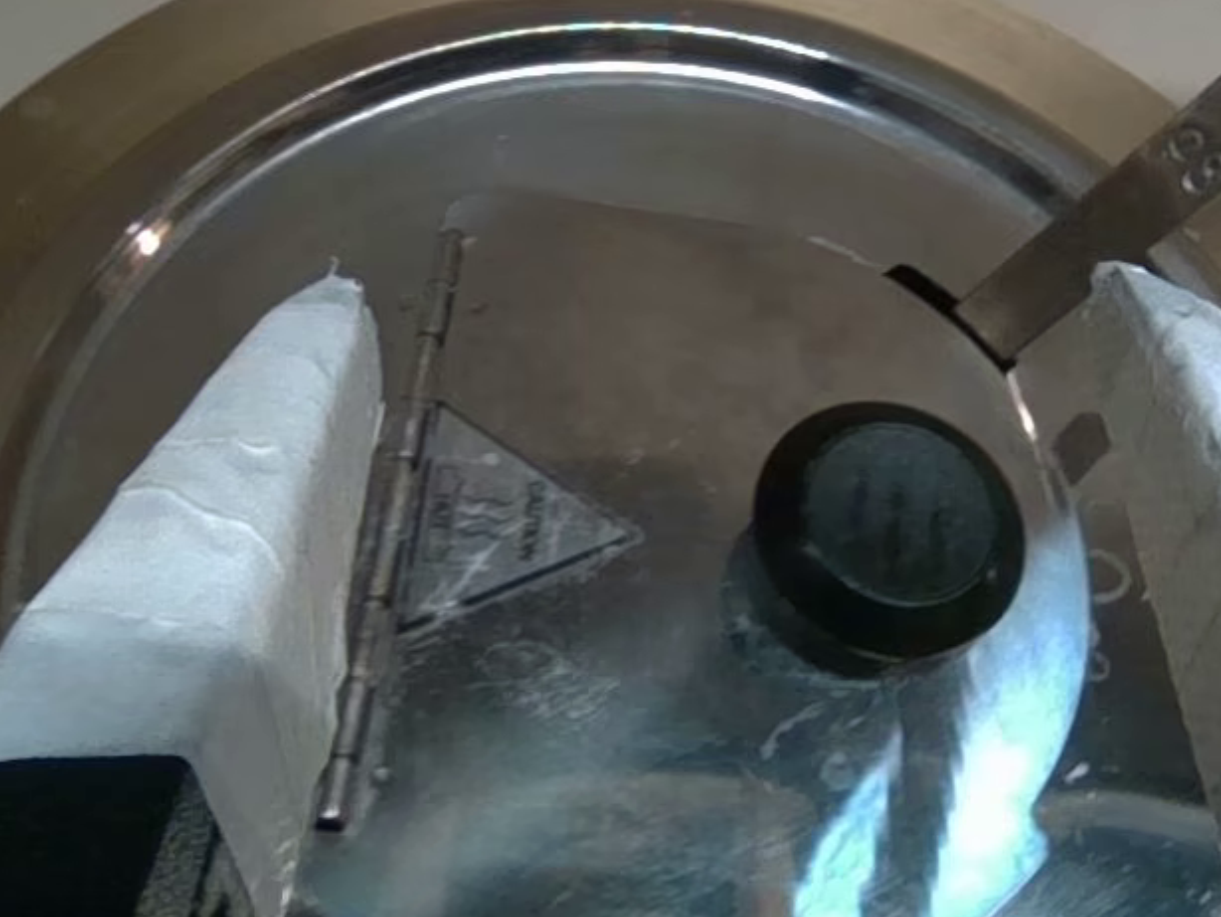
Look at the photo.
Q1. Estimate the width of the black knob at 889,546: is it below 61 mm?
Options: Yes | No
A1. Yes

Q2. So if the triangular sticker at 510,530 were to go to where the black knob at 889,546 is, what's that move in the camera's left/right, up/down and forward/back?
Options: left by 61 mm; down by 1 mm; back by 13 mm | right by 61 mm; down by 1 mm; back by 13 mm
A2. right by 61 mm; down by 1 mm; back by 13 mm

